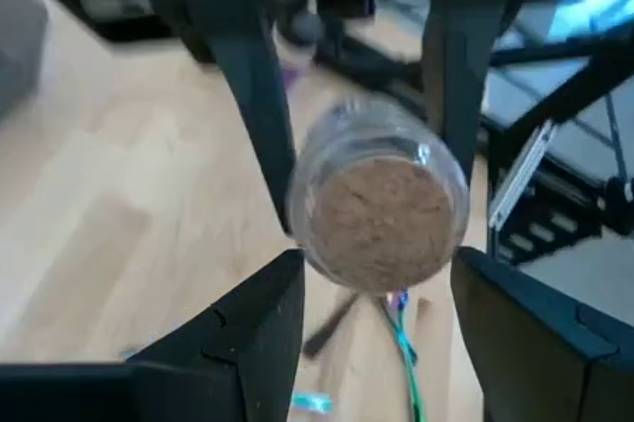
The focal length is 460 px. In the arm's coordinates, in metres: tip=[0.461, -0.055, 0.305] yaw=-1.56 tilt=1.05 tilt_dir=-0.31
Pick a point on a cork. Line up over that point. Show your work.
Cork: pixel (387, 212)
Going straight down, the gripper lands at: (374, 262)
Offset right in the image ~ -0.010 m (measured parallel to the ground, though from here the point appears right of the landing spot)
Offset up in the image ~ 0.000 m
Image right, in the arm's axes = (cos(yaw), sin(yaw)) = (cos(-1.56), sin(-1.56)) = (0.011, -1.000)
Image up, in the arm's axes = (-sin(yaw), cos(yaw)) = (1.000, 0.011)
Move = offset right * image right + offset up * image up = -0.010 * (0.011, -1.000) + 0.000 * (1.000, 0.011) = (0.000, 0.010) m
Goal = tip + move = (0.461, -0.055) + (0.000, 0.010) = (0.461, -0.045) m
Distance to move = sqrt(0.000**2 + 0.010**2) = 0.010 m
Already lined up (within 0.02 m)? 0.010 < 0.02, so yes
